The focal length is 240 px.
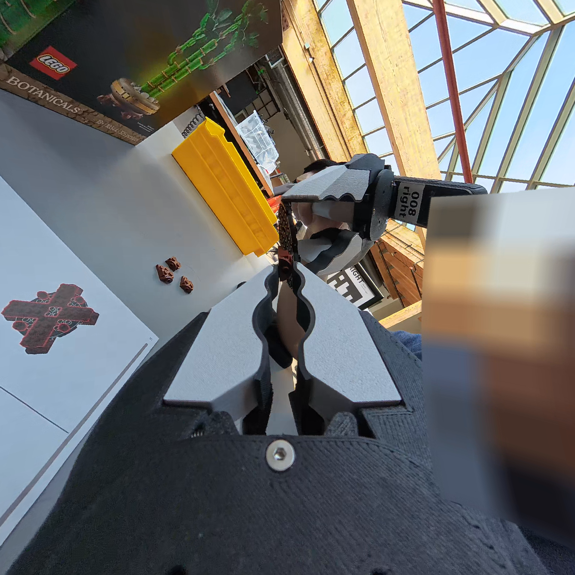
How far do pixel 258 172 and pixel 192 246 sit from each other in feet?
4.714

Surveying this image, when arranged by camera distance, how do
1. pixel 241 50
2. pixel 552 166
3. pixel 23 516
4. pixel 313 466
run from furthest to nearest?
pixel 552 166
pixel 241 50
pixel 23 516
pixel 313 466

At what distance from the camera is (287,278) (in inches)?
5.96

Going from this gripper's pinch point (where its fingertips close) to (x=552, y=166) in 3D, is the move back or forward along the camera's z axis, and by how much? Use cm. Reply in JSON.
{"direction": "forward", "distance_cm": 447.4}

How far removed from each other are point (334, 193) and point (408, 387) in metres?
0.155

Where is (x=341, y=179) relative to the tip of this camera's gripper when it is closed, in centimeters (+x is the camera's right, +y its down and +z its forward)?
(4.3, -7.0, 3.5)

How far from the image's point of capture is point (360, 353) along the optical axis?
3.05 inches

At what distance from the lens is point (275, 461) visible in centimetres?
5.2

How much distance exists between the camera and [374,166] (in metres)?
0.223

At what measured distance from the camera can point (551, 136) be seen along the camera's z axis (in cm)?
452.5

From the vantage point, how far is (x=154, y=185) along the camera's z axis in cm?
36.4

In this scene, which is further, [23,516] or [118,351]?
[118,351]

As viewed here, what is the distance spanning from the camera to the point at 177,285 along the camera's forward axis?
0.957ft

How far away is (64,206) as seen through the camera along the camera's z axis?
0.201 meters

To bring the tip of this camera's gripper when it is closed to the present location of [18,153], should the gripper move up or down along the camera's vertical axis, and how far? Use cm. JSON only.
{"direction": "up", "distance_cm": 9.1}

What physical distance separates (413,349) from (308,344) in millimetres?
459

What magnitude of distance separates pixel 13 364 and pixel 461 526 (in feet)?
0.630

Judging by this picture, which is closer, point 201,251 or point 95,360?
point 95,360

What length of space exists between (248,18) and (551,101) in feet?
23.494

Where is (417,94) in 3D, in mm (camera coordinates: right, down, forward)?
(2052, -3044, 3805)

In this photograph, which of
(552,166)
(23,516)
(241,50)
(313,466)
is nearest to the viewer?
(313,466)

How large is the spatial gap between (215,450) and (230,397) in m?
0.016

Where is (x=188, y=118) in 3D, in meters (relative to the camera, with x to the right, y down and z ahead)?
(-1.191, -2.037, 2.911)

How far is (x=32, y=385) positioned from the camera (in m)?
0.128

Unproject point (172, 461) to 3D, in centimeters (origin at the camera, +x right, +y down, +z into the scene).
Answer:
(-2.3, 3.6, 4.9)

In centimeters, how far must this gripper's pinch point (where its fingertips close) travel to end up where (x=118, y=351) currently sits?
14.4

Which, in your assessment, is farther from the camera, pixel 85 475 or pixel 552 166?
pixel 552 166
